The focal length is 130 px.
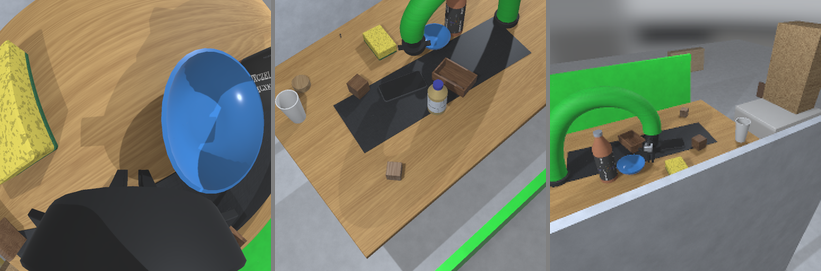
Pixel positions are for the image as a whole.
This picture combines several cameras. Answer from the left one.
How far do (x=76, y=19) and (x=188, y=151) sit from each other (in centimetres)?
17.5

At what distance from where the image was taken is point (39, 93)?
9.1 centimetres

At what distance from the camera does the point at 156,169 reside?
0.356ft

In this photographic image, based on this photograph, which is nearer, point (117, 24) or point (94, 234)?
point (94, 234)

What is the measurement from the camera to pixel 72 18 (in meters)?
0.085

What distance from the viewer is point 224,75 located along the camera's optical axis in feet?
0.296

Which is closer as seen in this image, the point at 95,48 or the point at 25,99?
the point at 25,99

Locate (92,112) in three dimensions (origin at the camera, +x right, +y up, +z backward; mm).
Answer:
(-35, 19, -99)

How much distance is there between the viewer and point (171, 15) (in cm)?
9.6

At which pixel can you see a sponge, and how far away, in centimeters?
[20, 115], 6.0 centimeters

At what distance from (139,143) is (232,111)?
0.334 ft

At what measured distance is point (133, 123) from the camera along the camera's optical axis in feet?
0.338

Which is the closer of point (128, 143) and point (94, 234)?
point (94, 234)

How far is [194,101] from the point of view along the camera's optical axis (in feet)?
0.331

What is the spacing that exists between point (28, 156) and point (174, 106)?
108 mm

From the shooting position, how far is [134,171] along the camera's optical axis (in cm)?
10.7

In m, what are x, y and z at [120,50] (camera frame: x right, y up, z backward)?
(-0.013, 0.076, -0.096)

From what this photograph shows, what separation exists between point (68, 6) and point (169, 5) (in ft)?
0.402

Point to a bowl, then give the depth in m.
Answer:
[211,120], 0.104 m
